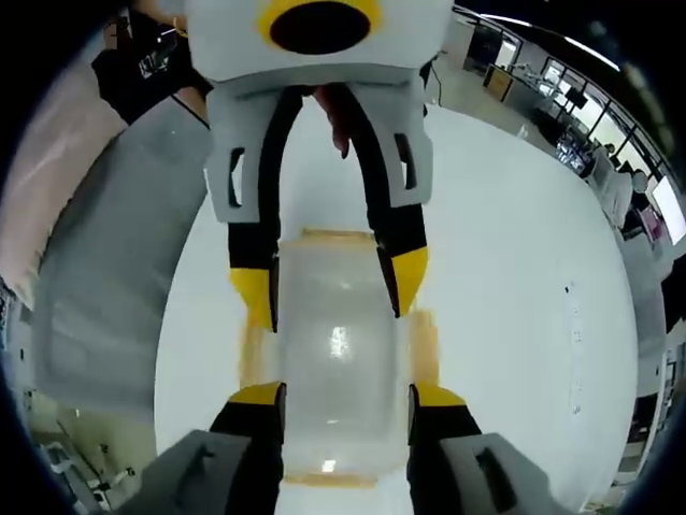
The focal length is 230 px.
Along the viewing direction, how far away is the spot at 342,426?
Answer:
It's roughly 17 centimetres from the lens.
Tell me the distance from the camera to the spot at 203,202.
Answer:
Somewhere near 28 centimetres.
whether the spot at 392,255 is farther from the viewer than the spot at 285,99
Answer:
Yes
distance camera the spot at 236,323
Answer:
21 centimetres.
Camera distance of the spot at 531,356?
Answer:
19 centimetres from the camera.
